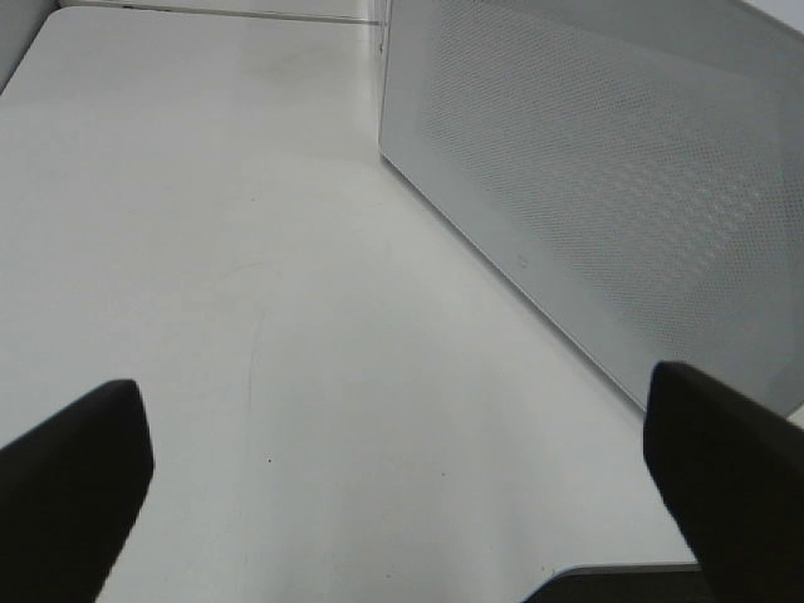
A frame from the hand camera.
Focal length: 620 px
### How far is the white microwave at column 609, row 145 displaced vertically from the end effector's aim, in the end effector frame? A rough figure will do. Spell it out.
Up nineteen millimetres.

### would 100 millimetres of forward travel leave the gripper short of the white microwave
Yep.

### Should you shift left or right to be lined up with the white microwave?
Right.

